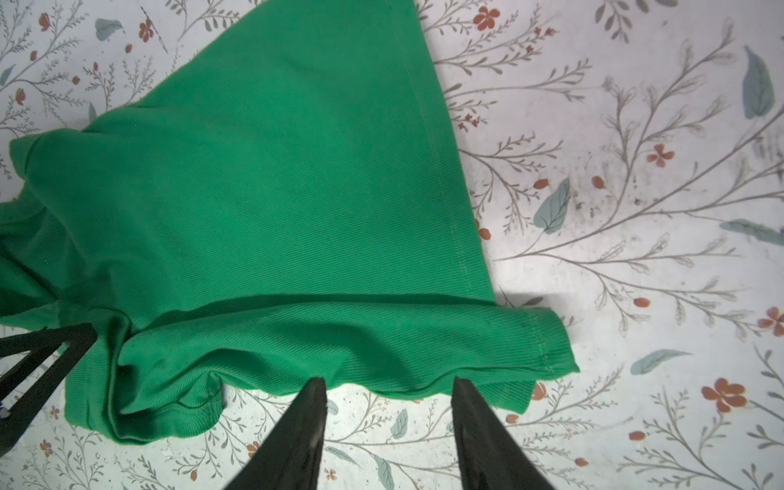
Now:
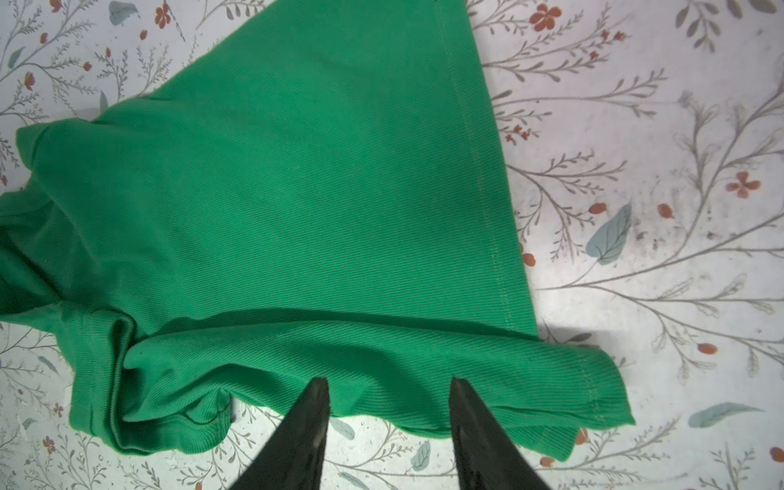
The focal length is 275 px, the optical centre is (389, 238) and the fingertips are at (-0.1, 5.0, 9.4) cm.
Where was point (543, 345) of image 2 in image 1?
[499, 309]
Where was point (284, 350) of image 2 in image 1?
[268, 331]
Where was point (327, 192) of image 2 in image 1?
[303, 184]
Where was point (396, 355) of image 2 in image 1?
[371, 328]
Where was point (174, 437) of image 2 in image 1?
[169, 425]
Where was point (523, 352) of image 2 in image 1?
[481, 316]
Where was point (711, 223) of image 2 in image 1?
[637, 191]
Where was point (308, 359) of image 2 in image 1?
[289, 337]
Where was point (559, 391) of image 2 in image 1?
[514, 349]
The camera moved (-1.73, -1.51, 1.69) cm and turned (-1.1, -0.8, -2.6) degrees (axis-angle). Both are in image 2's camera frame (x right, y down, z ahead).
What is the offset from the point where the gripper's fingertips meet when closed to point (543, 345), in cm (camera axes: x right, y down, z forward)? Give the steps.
Same point in image 1: (499, 309)
Lens distortion: small
Corrected for the turn = (499, 309) rotated by (1.1, 0.8, 2.6) degrees = (500, 309)
Disparity in x = 500 - 543 = -43 px
Pixels from centre = 500 - 389 = 111 px
Depth = (focal length * move right - pixels from centre * move ahead) / disparity = (275 * (-1.73) - 111 * 1.69) / (-43) = (-475.75 - 187.59) / (-43) = -663.34 / (-43) = 15.4 cm
Right of the camera: about 8.6 cm
Down from the camera: about 5.6 cm
Offset = (right, down, depth) - fingertips = (8.6, 5.6, 15.4) - (-0.1, 5.0, 9.4) = (8.7, 0.6, 6.0) cm
If I closed now, would that point be between the fingertips? no
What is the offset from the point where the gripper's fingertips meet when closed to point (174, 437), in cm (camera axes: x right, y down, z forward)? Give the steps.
Same point in image 1: (169, 425)
Lens distortion: small
Corrected for the turn = (169, 425) rotated by (1.1, 0.8, 2.6) degrees = (170, 406)
Disparity in y = 406 - 437 = -31 px
Pixels from centre = 406 - 238 = 168 px
Depth = (focal length * move down - pixels from centre * move ahead) / disparity = (275 * (-1.51) - 168 * 1.69) / (-31) = (-415.25 - 283.92) / (-31) = -699.17 / (-31) = 22.6 cm
Right of the camera: about -17.8 cm
Down from the camera: about 15.4 cm
Offset = (right, down, depth) - fingertips = (-17.8, 15.4, 22.6) - (-0.1, 5.0, 9.4) = (-17.7, 10.4, 13.2) cm
If I closed now, would that point be between the fingertips? no
